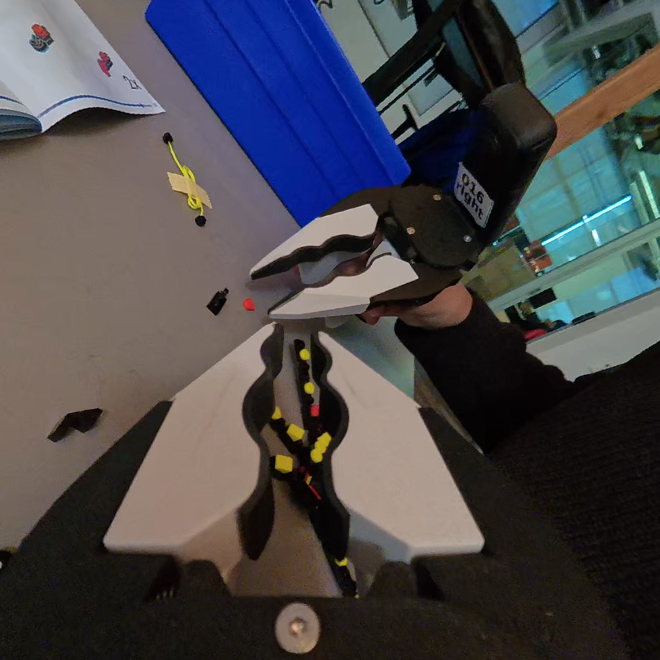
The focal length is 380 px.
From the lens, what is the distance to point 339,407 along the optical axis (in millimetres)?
97

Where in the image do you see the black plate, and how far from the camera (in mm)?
[217,301], 231 mm

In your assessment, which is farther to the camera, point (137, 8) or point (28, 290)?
point (137, 8)

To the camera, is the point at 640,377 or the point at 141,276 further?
the point at 640,377

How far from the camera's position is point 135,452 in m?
0.076

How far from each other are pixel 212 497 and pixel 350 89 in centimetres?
55.5

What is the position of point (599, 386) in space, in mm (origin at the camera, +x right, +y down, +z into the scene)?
(207, 47, 306)

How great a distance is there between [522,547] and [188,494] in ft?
0.195

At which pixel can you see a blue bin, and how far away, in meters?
(267, 63), 0.339 meters

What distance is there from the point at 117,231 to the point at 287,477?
0.530ft

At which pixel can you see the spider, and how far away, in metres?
(302, 431), 0.223 metres

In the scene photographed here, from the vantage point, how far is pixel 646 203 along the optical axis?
16.683 ft

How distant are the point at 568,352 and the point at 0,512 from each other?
3.318 m

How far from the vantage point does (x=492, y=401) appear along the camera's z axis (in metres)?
0.390

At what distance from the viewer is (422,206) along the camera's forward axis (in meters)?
0.291

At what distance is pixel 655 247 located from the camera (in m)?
4.263

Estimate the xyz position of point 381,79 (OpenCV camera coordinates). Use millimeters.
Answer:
(171, -860, 1458)

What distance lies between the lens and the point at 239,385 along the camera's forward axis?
0.327ft

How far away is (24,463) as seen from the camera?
11.5 cm
